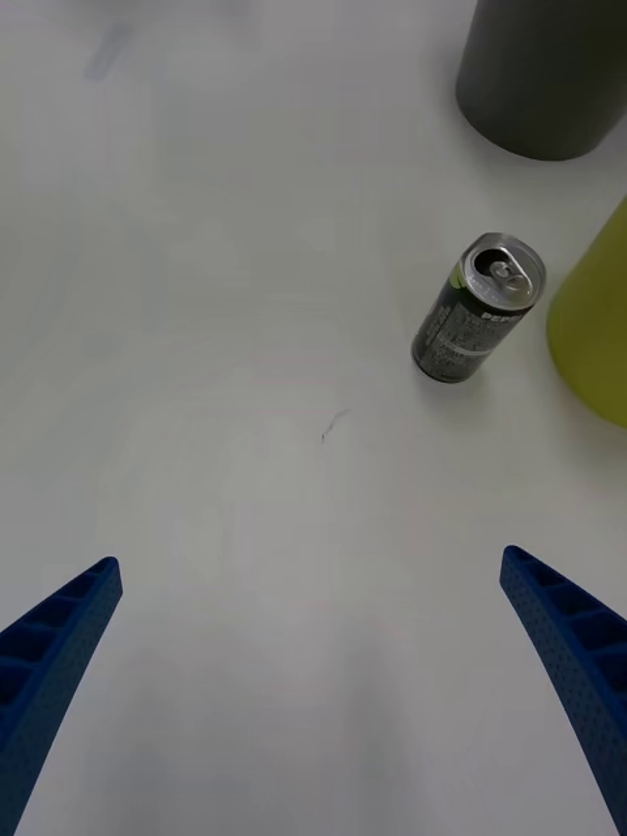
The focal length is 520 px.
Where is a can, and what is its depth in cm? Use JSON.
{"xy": [477, 310], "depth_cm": 29.2}
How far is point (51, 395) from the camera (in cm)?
33.3
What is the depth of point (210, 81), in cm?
45.1
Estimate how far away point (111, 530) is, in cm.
30.8
